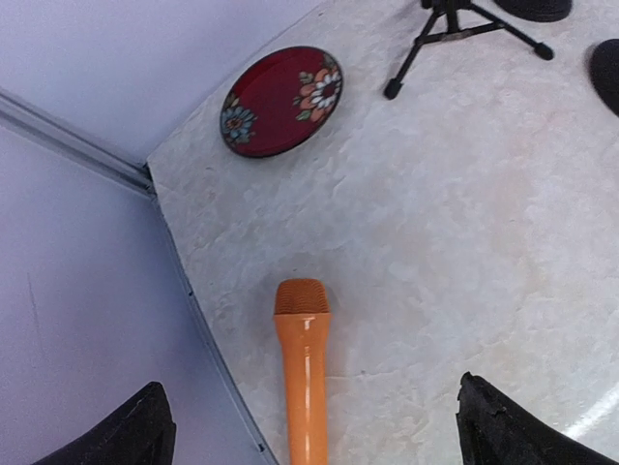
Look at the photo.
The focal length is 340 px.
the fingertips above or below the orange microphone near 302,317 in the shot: below
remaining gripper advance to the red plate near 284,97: 35.0 centimeters
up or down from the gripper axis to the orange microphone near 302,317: down
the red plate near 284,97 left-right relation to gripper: left
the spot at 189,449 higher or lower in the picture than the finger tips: lower
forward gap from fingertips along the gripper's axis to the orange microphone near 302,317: 14.3 centimeters
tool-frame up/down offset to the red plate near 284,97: up by 6.3 centimeters
